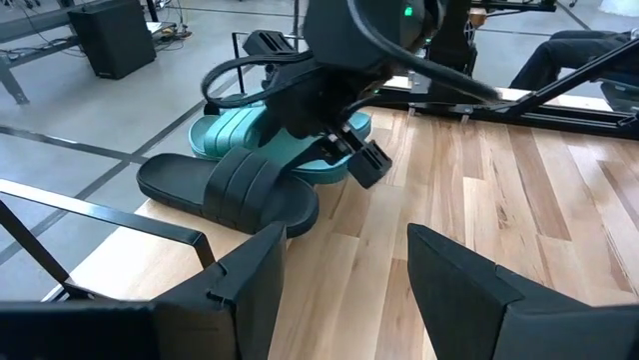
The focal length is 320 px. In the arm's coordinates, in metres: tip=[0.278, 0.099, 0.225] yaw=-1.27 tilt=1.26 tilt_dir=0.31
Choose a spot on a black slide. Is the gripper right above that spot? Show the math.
Black slide: pixel (236, 190)
Spot straight below the gripper: below the image
Error right in the image ≈ -0.109 m
Error up in the image ≈ 0.206 m
Image right, in the arm's axes = (cos(yaw), sin(yaw)) = (cos(-1.27), sin(-1.27)) = (0.296, -0.955)
Image up, in the arm's axes = (-sin(yaw), cos(yaw)) = (0.955, 0.296)
Move = error right × image right + error up × image up = -0.109 × (0.296, -0.955) + 0.206 × (0.955, 0.296) = (0.164, 0.165) m
New position = tip + move = (0.278, 0.099) + (0.164, 0.165) = (0.442, 0.264) m
Distance to move = √(0.164² + 0.165²) = 0.233 m
Lined up (within 0.02 m)? 0.233 ≥ 0.02, so no
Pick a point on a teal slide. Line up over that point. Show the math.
Teal slide: pixel (230, 130)
Spot straight below the gripper: below the image
Error right in the image ≈ -0.143 m
Error up in the image ≈ 0.331 m
Image right, in the arm's axes = (cos(yaw), sin(yaw)) = (cos(-1.27), sin(-1.27)) = (0.296, -0.955)
Image up, in the arm's axes = (-sin(yaw), cos(yaw)) = (0.955, 0.296)
Move = error right × image right + error up × image up = -0.143 × (0.296, -0.955) + 0.331 × (0.955, 0.296) = (0.274, 0.235) m
New position = tip + move = (0.278, 0.099) + (0.274, 0.235) = (0.552, 0.334) m
Distance to move = √(0.274² + 0.235²) = 0.361 m
Lined up already (within 0.02 m)? 0.361 ≥ 0.02, so no
